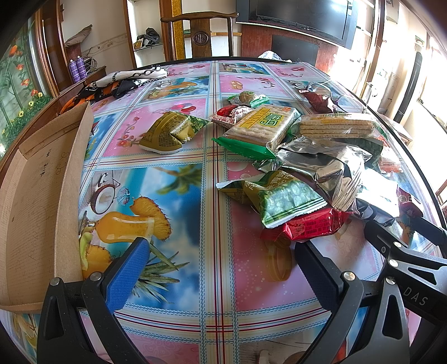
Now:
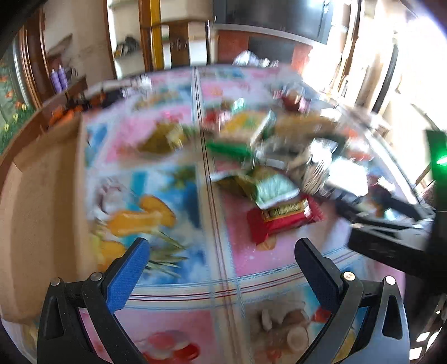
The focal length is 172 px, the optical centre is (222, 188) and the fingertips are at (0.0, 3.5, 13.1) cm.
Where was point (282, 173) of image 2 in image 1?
[305, 183]
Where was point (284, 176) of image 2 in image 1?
[307, 186]
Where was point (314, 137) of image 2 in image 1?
[346, 143]
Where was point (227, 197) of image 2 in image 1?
[234, 208]
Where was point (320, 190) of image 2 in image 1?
[351, 207]
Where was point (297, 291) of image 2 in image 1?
[306, 332]
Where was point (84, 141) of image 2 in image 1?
[87, 131]
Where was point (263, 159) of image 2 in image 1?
[285, 163]
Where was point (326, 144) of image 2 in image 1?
[359, 152]
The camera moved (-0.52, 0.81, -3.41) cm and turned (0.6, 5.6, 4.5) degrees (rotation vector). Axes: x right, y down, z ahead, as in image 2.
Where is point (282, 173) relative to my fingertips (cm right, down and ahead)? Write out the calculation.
In image 1: (305, 183)
Lens distortion: small
Corrected for the turn = (305, 183) rotated by (-0.6, -5.6, -4.5) degrees = (285, 179)
Disparity in y = 179 − 173 = 6 px, too small to triangulate
Depth ≈ 15.6 cm
Right of the camera ≈ 5.7 cm
Down from the camera ≈ -1.4 cm
From the fingertips = (right, down, depth) − fingertips = (5.7, -1.4, 15.6) − (0.0, 3.5, 13.1) = (5.7, -4.9, 2.5) cm
If I closed now, would that point be between the fingertips? no
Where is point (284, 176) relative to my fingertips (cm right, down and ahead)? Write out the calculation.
In image 1: (307, 186)
Lens distortion: small
Corrected for the turn = (307, 186) rotated by (-0.6, -5.6, -4.5) degrees = (287, 182)
Disparity in y = 182 − 176 = 6 px, too small to triangulate
Depth ≈ 15.3 cm
Right of the camera ≈ 5.8 cm
Down from the camera ≈ -1.1 cm
From the fingertips = (right, down, depth) − fingertips = (5.8, -1.1, 15.3) − (0.0, 3.5, 13.1) = (5.8, -4.6, 2.2) cm
If I closed now, would that point be between the fingertips? no
